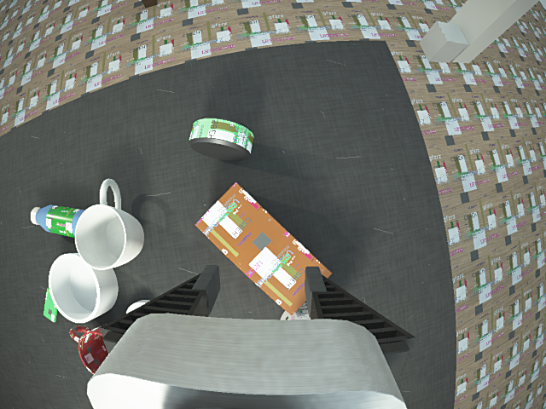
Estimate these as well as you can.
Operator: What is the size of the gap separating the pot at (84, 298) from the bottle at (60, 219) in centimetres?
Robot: 2.1 cm
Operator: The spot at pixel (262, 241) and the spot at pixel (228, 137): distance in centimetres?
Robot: 13.1 cm
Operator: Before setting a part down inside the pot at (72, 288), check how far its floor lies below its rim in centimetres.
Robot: 4.9 cm
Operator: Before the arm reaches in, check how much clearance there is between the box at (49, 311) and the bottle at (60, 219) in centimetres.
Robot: 10.6 cm
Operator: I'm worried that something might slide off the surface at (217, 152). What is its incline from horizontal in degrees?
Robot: 90°
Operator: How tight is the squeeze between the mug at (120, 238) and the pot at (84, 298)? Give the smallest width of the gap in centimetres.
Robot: 0.8 cm
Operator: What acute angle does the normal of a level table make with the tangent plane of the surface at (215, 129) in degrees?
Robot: 89°
